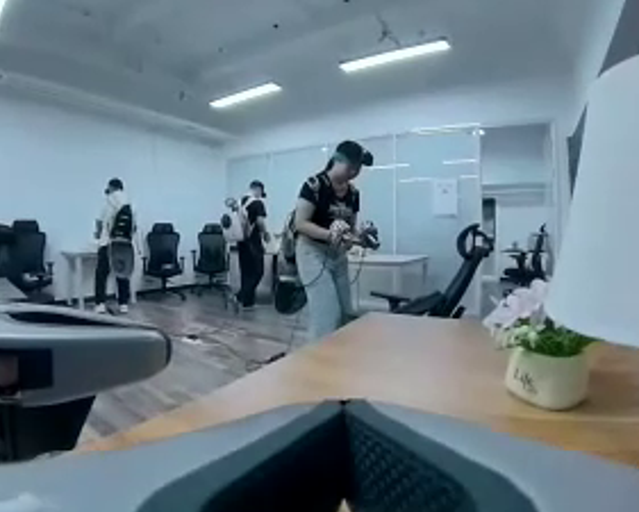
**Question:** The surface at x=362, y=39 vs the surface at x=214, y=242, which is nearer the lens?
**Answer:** The surface at x=362, y=39

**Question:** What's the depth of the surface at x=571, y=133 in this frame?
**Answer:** About 3.09 meters

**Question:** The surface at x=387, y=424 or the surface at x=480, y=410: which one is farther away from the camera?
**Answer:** The surface at x=480, y=410

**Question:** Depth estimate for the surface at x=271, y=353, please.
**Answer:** About 2.89 meters

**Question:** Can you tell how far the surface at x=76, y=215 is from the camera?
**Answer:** About 3.99 meters

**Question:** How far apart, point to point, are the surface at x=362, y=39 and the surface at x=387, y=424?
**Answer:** About 4.69 meters

